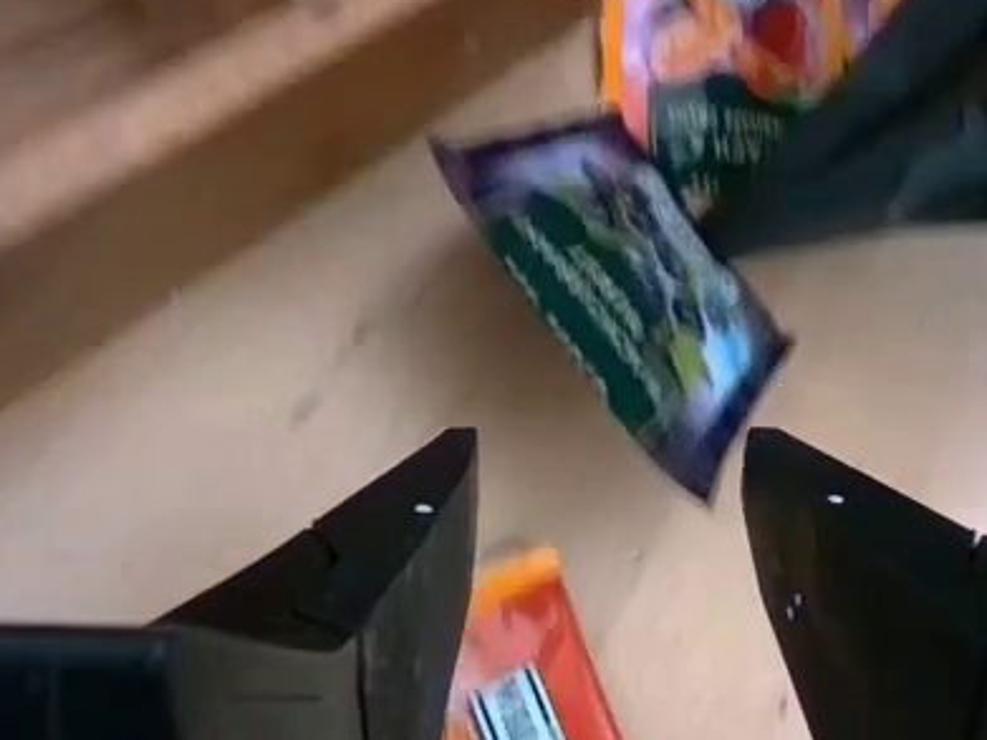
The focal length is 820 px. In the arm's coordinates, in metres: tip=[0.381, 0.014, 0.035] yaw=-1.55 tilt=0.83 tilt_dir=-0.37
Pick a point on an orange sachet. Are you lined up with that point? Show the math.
Orange sachet: pixel (518, 670)
Going straight down, the gripper lands at: (489, 511)
Offset right in the image ≈ 0.004 m
Offset up in the image ≈ -0.025 m
Image right, in the arm's axes = (cos(yaw), sin(yaw)) = (cos(-1.55), sin(-1.55)) = (0.021, -1.000)
Image up, in the arm's axes = (-sin(yaw), cos(yaw)) = (1.000, 0.021)
Move = offset right * image right + offset up * image up = 0.004 * (0.021, -1.000) + (-0.025) * (1.000, 0.021) = (-0.025, -0.005) m
New position = tip + move = (0.381, 0.014) + (-0.025, -0.005) = (0.356, 0.009) m
Length of the move = sqrt((-0.025)^2 + (-0.005)^2) = 0.025 m
Lined up (within 0.02 m)? 0.025 >= 0.02, so no
